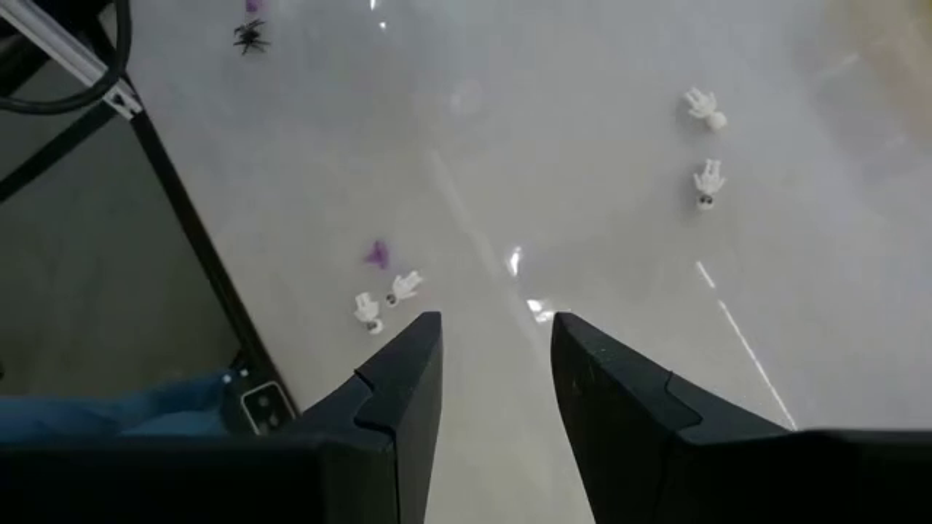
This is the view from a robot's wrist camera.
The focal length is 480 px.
sideways and vertical correction to aim the gripper at the black spider, in inches? Answer: Aligning the claw with the black spider in the gripper's frame takes 7.8 inches left and 3.6 inches up.
How far to go forward till I'm level with the black spider, in inches? Answer: To be level with the black spider, the gripper must still advance 14.2 inches.
